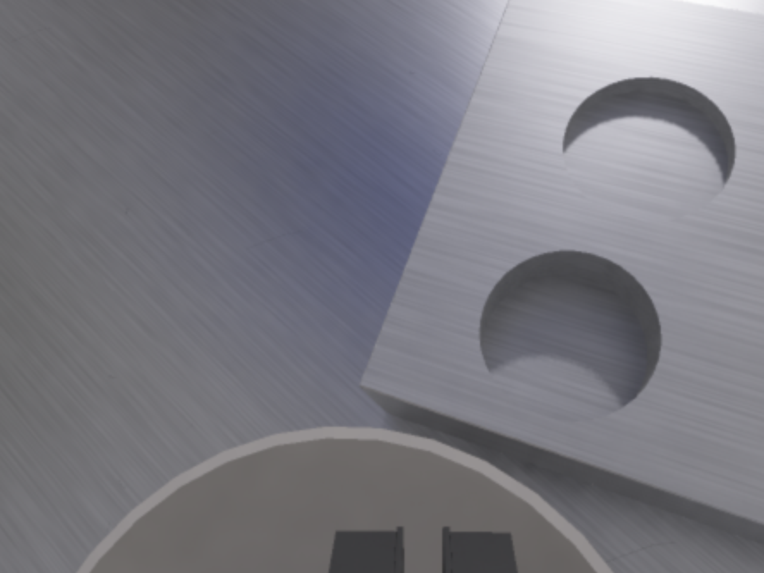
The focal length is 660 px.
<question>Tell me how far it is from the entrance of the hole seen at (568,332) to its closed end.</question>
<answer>2 cm.</answer>
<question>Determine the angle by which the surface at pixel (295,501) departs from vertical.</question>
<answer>34 degrees.</answer>
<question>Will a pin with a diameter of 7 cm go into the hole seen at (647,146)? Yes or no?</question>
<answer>No.</answer>
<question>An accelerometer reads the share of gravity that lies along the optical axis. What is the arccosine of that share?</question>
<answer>23 degrees.</answer>
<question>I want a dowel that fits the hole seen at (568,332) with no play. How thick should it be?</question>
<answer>5 cm.</answer>
